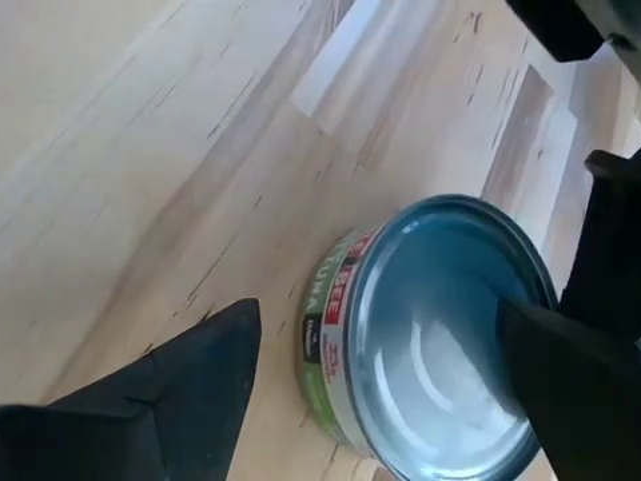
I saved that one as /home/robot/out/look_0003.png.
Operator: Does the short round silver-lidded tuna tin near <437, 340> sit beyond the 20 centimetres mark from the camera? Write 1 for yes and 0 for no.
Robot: 0
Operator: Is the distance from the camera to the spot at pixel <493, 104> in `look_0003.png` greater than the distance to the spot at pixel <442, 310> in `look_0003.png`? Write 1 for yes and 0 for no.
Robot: 1
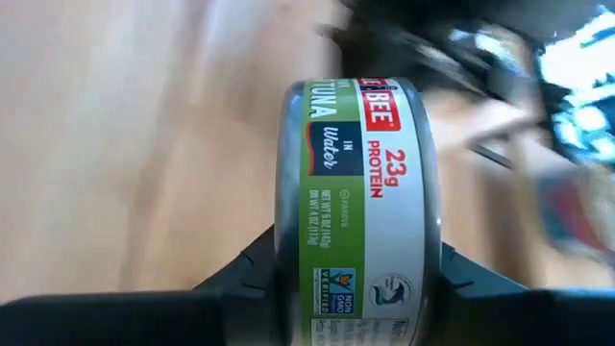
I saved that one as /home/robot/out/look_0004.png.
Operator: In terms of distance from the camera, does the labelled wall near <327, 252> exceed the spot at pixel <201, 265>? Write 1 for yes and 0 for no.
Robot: 0
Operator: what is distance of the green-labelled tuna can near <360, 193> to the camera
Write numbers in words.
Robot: Six centimetres
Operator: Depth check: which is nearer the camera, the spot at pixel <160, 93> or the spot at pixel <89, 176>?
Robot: The spot at pixel <89, 176>
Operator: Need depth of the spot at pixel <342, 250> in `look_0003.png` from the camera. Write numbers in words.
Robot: Thirteen centimetres
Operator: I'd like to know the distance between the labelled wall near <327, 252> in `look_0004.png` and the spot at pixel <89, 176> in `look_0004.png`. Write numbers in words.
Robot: Thirteen centimetres
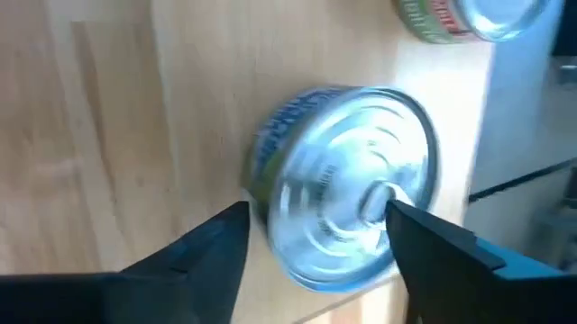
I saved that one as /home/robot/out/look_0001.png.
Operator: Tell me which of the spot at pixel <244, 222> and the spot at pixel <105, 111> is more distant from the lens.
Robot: The spot at pixel <105, 111>
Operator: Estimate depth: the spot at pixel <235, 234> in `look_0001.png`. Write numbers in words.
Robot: Nine centimetres
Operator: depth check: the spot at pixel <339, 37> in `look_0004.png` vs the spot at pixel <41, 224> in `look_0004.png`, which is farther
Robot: The spot at pixel <339, 37> in `look_0004.png`
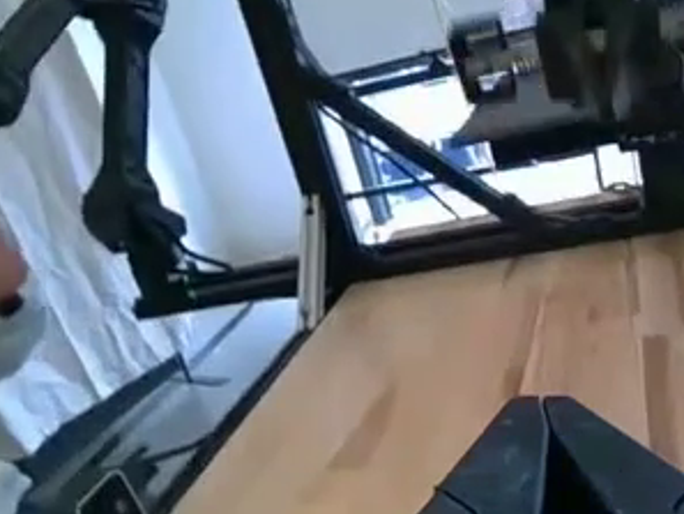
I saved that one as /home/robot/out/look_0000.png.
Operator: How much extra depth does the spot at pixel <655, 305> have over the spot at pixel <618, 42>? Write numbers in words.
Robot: Fourteen centimetres
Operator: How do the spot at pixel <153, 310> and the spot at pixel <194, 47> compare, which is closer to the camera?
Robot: The spot at pixel <153, 310>
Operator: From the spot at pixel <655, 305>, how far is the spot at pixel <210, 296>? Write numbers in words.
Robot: Fifty-three centimetres
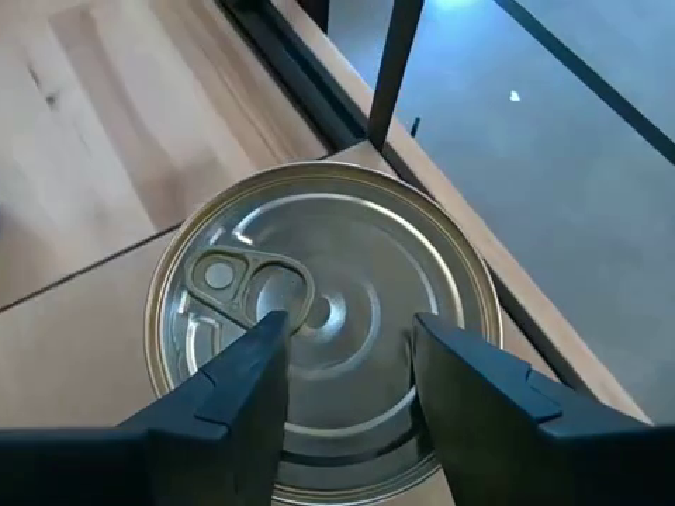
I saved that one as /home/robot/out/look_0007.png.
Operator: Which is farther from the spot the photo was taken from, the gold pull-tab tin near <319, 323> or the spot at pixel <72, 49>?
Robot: The spot at pixel <72, 49>
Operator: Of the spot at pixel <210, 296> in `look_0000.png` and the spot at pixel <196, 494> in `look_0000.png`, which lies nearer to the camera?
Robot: The spot at pixel <196, 494> in `look_0000.png`
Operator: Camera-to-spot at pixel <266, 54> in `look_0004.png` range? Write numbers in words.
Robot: Twenty-one centimetres
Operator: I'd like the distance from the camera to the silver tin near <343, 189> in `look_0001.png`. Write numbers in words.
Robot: Twelve centimetres
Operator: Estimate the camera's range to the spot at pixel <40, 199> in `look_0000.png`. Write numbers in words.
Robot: Two hundred nineteen centimetres
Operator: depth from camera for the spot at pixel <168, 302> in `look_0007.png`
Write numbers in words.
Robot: Twelve centimetres
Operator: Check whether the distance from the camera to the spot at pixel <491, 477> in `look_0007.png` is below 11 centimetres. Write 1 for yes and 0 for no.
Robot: 1
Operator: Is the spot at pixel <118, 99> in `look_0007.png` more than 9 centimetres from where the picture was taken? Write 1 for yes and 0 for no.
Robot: 1
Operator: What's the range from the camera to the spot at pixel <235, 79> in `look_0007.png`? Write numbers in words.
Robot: Twenty-three centimetres
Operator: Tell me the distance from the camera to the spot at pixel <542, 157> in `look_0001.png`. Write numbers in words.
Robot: Two hundred forty-one centimetres
